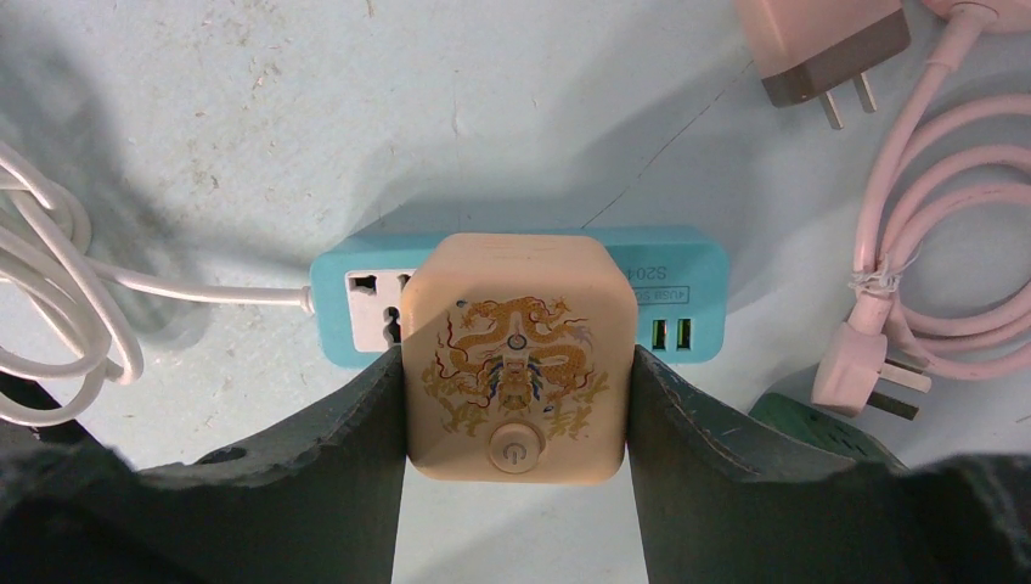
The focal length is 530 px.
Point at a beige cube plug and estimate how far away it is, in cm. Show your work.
Position in the image: (518, 354)
Edge pixels: (403, 354), (631, 363)
Size in pixels = sqrt((631 - 403)^2 + (363 - 354)^2) = 228 px
Actual size ≈ 5.4 cm
Depth = focal length * actual size / size in pixels = 530 * 5.4 / 228 = 12.6 cm
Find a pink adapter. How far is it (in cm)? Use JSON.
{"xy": [826, 39], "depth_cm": 17.2}
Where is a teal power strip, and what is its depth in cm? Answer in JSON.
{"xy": [681, 284], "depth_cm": 19.4}
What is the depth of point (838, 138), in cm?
20.6
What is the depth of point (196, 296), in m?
0.220
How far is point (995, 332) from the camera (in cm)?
21.8
